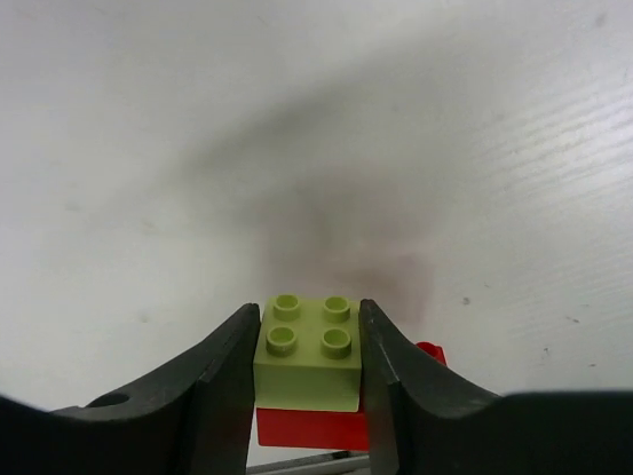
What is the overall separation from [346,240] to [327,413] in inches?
2.69

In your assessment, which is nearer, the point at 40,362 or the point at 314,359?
the point at 314,359

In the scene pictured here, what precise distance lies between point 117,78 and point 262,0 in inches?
2.40

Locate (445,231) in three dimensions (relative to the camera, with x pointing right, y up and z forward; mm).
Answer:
(49, 2, 170)

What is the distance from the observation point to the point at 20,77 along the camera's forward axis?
0.562 ft

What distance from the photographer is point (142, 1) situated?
0.492 ft

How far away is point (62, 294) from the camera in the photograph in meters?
0.22

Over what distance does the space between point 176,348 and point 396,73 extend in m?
0.17

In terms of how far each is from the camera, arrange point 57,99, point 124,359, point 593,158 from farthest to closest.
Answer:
point 124,359
point 57,99
point 593,158

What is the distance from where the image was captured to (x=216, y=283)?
20.2 cm

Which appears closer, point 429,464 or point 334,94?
point 429,464

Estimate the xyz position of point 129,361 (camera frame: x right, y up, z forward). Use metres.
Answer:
(-0.099, -0.066, 0.239)

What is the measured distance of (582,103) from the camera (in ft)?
0.46

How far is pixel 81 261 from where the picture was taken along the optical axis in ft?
0.69

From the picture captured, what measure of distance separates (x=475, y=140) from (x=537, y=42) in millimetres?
33

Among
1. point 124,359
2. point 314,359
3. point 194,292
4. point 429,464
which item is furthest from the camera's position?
point 124,359

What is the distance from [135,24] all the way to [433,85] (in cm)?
10.1

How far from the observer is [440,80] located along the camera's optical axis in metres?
0.14

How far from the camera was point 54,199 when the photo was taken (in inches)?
7.72

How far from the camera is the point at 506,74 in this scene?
0.462 feet

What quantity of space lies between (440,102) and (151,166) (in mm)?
111

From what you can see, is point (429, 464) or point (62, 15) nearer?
point (429, 464)

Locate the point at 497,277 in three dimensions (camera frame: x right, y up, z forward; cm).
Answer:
(7.1, -1.6, 17.5)
